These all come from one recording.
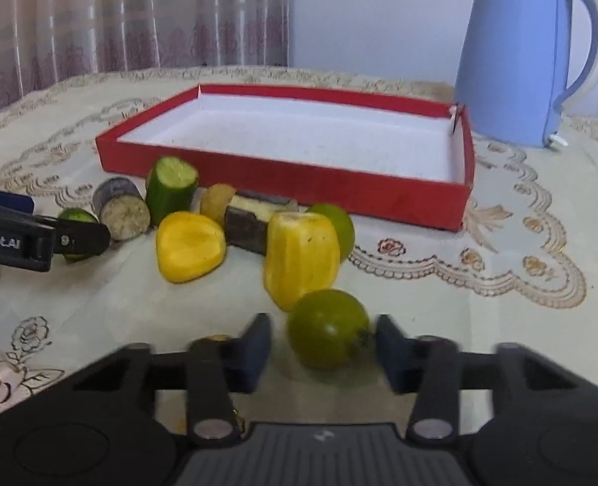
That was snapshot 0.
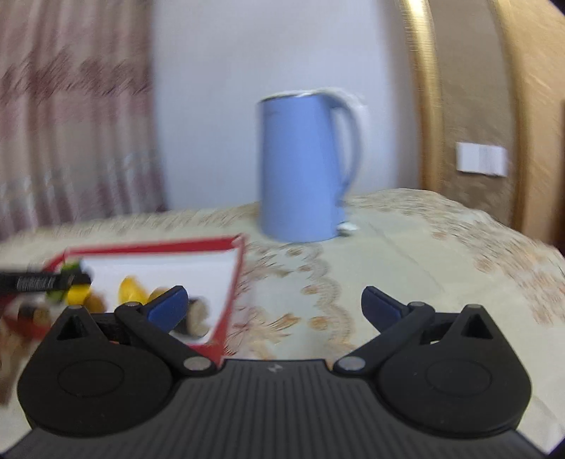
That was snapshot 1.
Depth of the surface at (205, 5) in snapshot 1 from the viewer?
908 mm
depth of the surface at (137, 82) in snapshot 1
1132 mm
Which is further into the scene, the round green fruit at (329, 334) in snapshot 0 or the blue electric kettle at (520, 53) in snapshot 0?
The blue electric kettle
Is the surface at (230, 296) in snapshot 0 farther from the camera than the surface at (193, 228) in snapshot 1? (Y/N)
N
